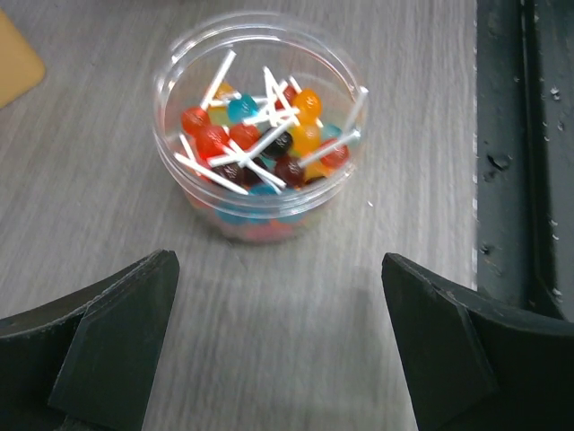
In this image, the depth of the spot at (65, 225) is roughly 17.0 centimetres.
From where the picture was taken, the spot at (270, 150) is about 14.3 centimetres away.
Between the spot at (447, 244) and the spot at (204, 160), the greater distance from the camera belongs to the spot at (447, 244).
